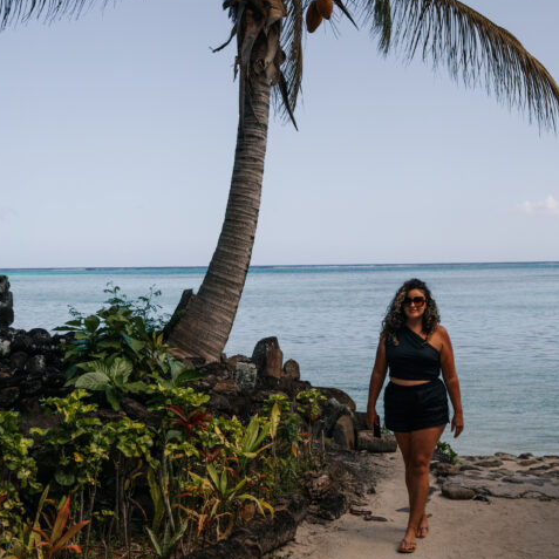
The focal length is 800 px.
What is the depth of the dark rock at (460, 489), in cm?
628.1
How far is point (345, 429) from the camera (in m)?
7.898
